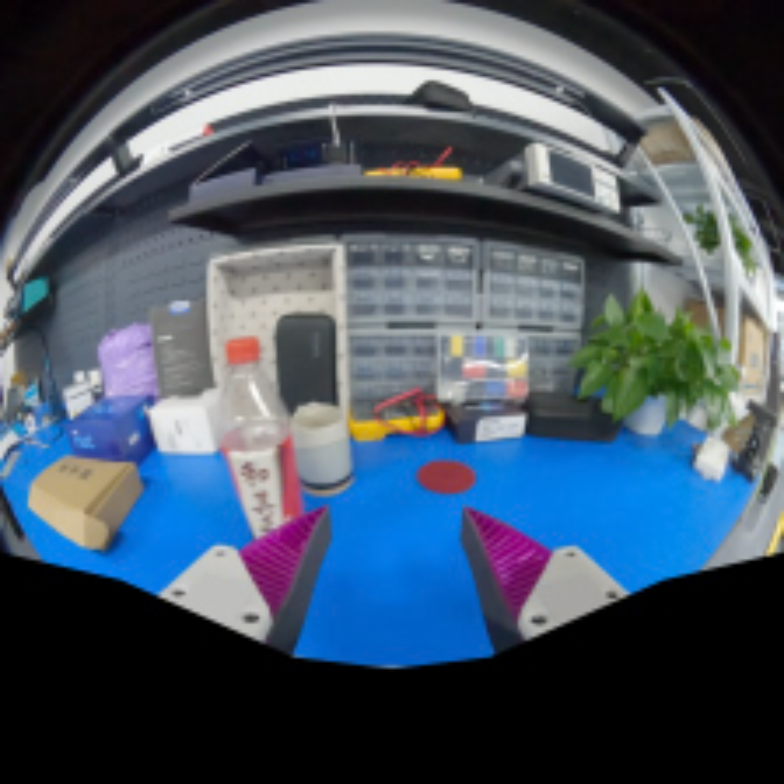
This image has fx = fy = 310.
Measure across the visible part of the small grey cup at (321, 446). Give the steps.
Physical span ≈ 12.5 cm
Opposite edges: (316, 402), (327, 489)
Span in pixels = √((327 - 316)² + (489 - 402)²) = 88 px
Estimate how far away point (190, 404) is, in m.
0.477
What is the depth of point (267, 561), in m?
0.091
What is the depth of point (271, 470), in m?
0.226
